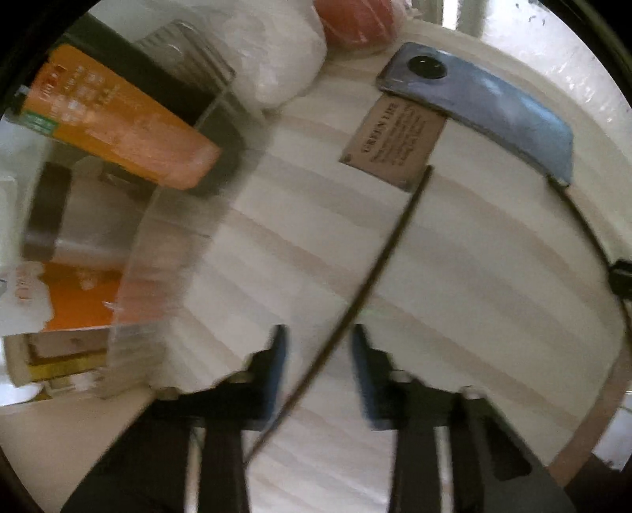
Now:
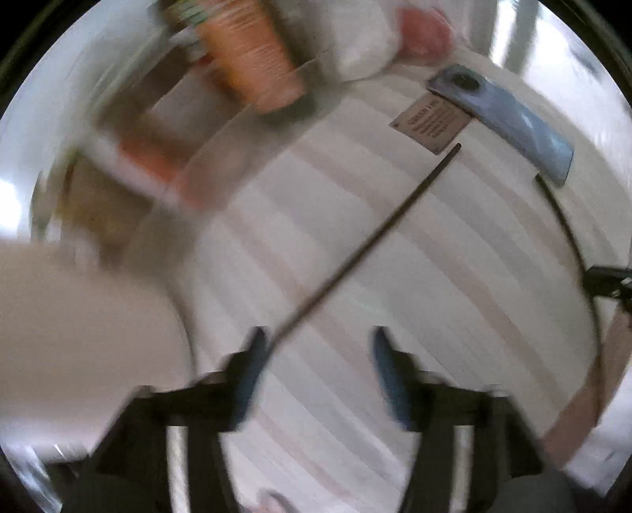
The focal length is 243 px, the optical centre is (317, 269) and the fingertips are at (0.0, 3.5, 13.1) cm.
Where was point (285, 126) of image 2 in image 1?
[213, 194]
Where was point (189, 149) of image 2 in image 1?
[115, 267]
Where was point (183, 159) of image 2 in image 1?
[116, 279]
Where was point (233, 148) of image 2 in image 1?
[163, 244]
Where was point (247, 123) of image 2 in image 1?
[170, 205]
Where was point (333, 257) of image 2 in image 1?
[306, 359]
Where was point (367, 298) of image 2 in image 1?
[349, 387]
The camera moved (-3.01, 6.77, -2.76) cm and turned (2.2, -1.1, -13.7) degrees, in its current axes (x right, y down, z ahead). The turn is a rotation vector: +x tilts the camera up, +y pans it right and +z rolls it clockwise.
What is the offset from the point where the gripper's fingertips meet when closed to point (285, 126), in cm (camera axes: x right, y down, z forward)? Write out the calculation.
In image 1: (213, 194)
Lens distortion: too large to triangulate
Estimated depth ≈ 19.9 cm
Right of the camera ≈ -3.0 cm
Down from the camera ≈ -13.5 cm
From the fingertips = (right, down, depth) − fingertips = (-3.0, -13.5, 19.9) − (0.0, 3.5, 13.1) = (-3.0, -17.0, 6.8) cm
Between the fingers? no
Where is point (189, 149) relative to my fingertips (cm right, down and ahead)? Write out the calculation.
In image 1: (115, 267)
Lens distortion: too large to triangulate
Estimated depth ≈ 16.3 cm
Right of the camera ≈ -10.6 cm
Down from the camera ≈ -9.9 cm
From the fingertips = (right, down, depth) − fingertips = (-10.6, -9.9, 16.3) − (0.0, 3.5, 13.1) = (-10.6, -13.4, 3.2) cm
Between the fingers? no
